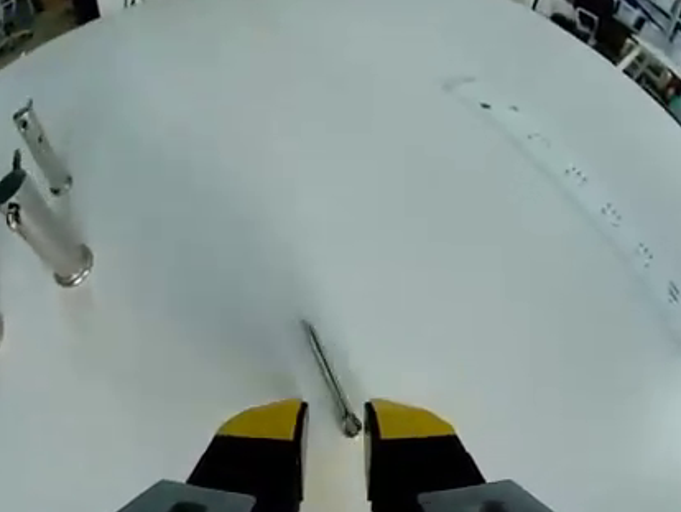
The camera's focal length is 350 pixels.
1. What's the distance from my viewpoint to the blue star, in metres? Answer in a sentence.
I don't see any blue star in this image.
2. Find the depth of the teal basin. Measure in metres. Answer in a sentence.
I can't find the teal basin in this picture.
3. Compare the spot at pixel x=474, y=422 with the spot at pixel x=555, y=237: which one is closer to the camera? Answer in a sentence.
The spot at pixel x=474, y=422 is nearer the lens.
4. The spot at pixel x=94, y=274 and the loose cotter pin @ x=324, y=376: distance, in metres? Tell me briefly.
approx 0.126 meters
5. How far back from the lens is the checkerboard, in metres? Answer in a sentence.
The camera can't see the checkerboard from here.
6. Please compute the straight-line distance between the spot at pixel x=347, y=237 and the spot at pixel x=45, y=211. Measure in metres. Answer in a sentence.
That's roughly 0.144 meters.
